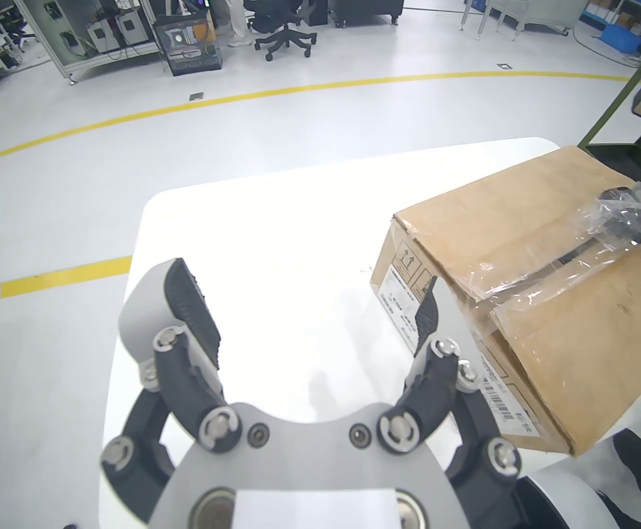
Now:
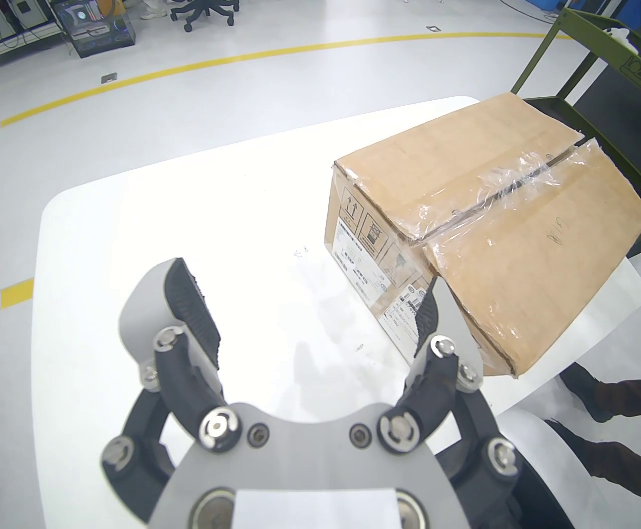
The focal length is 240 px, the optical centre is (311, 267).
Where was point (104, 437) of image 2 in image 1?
hidden
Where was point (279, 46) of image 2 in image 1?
[349, 78]
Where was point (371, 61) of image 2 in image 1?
[438, 96]
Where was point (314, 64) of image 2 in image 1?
[381, 96]
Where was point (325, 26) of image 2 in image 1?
[396, 61]
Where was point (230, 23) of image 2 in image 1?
[307, 55]
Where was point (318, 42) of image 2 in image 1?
[387, 75]
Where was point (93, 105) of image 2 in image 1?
[181, 119]
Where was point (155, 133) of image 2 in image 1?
[230, 149]
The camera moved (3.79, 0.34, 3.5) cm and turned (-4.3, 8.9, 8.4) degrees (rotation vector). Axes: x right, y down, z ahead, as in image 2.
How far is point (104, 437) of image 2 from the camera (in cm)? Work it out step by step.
In image 1: hidden, so can't triangulate
Depth ≈ 26.4 cm
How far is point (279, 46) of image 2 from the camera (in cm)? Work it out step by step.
In image 1: (349, 78)
Lens distortion: too large to triangulate
Depth ≈ 184.3 cm
